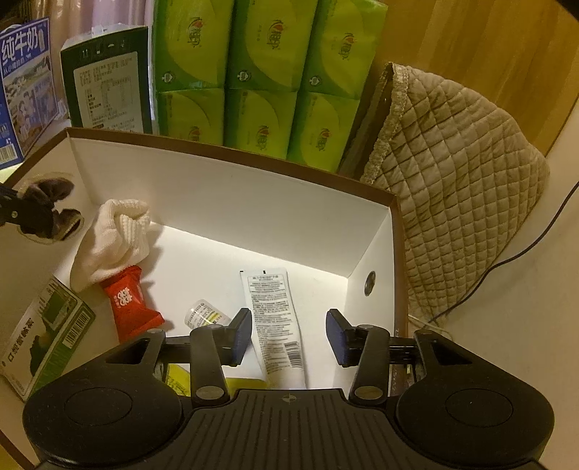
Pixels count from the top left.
Is distance camera to point (x=258, y=41) smaller than 90 mm?
A) Yes
B) No
-> B
From the viewpoint of this shot, is point (x=500, y=329) under 800 mm away?
A) No
B) Yes
-> B
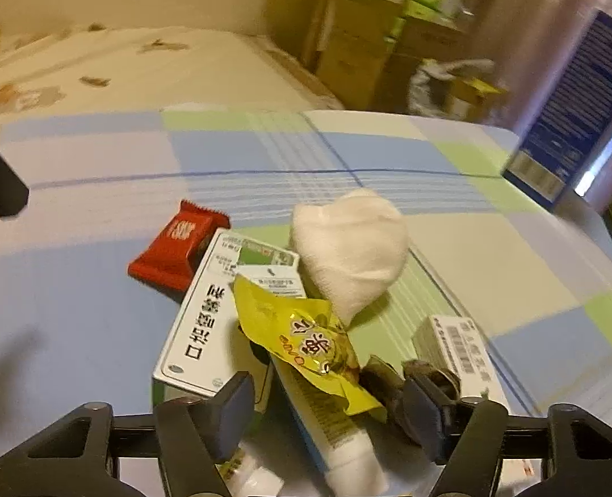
Is distance camera to point (x=441, y=55) smaller than 800 mm?
A) Yes
B) No
-> B
From the viewpoint of this shot, is point (x=364, y=182) under 300 mm away?
A) Yes
B) No
-> B
